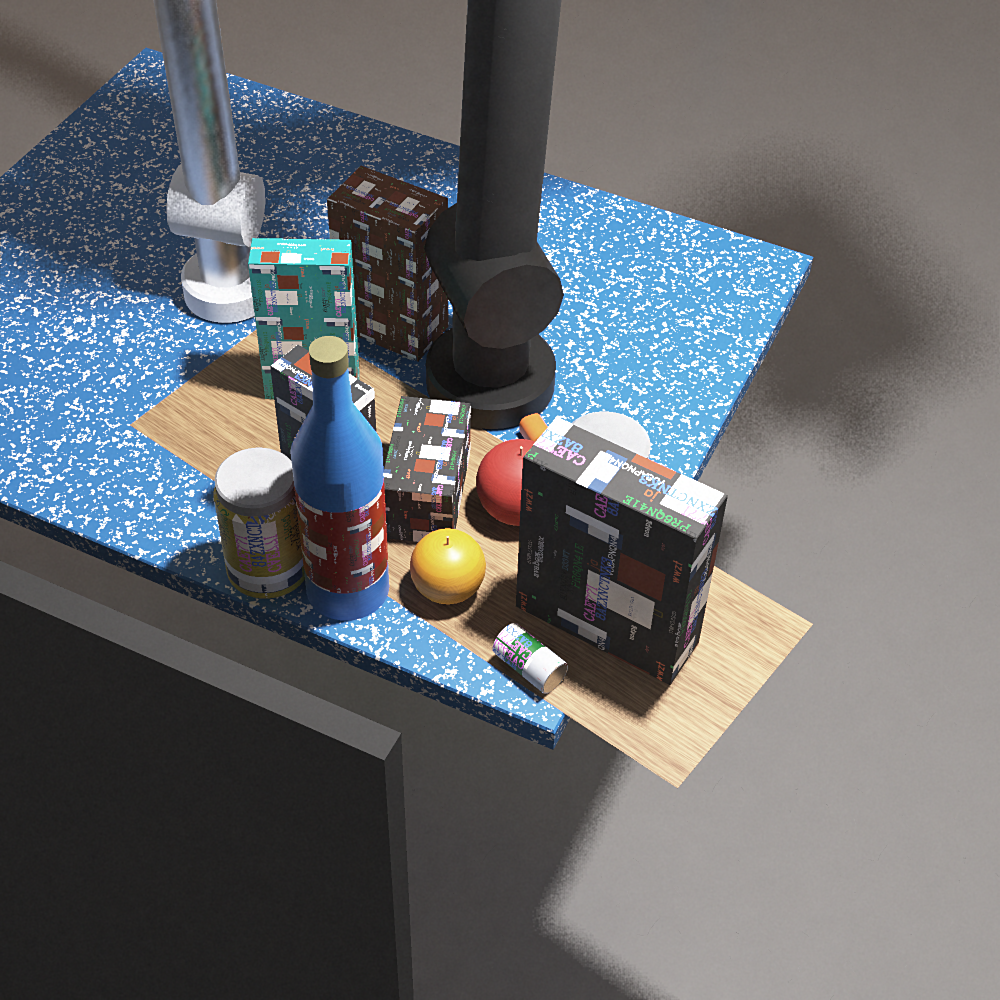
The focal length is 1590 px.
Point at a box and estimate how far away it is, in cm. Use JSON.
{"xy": [301, 297], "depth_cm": 151.5}
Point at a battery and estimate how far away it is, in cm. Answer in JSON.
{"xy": [530, 658], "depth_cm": 137.9}
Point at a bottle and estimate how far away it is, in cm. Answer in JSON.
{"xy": [340, 494], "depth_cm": 131.0}
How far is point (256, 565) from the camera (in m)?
1.411
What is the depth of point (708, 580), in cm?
135.3
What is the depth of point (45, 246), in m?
1.768
